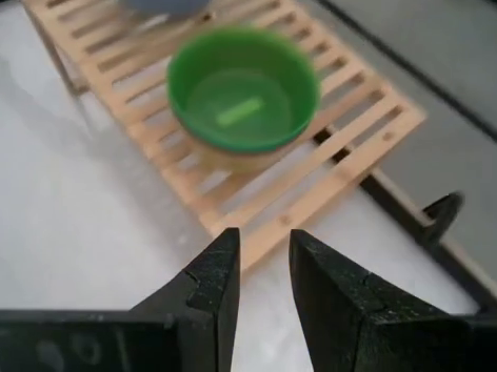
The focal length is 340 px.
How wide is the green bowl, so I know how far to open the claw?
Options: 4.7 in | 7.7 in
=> 4.7 in
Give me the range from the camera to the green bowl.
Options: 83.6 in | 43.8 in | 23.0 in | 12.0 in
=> 12.0 in
